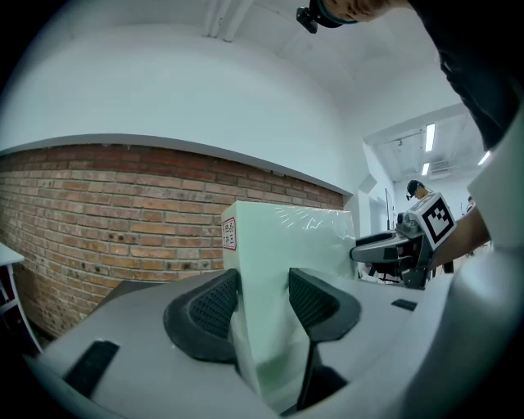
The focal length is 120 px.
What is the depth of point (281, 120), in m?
0.761
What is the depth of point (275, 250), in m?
0.114
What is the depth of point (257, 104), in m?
0.675
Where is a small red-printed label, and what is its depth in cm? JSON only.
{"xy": [228, 226], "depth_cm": 11.9}
